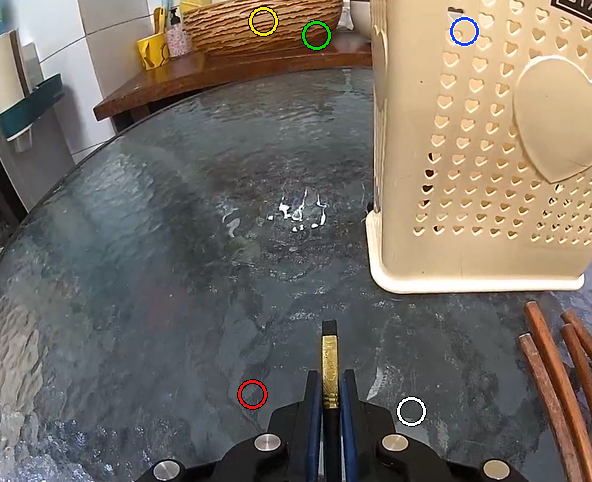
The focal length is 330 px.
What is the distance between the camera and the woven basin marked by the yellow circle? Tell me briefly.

564 mm from the camera.

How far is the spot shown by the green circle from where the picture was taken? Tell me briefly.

I'd say 644 mm.

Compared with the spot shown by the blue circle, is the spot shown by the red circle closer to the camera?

No.

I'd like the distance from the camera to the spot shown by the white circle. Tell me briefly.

The spot shown by the white circle sits about 112 mm away.

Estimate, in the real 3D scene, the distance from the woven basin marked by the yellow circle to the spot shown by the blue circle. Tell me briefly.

Approximately 643 mm.

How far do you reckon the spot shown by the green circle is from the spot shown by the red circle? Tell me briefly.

747 mm

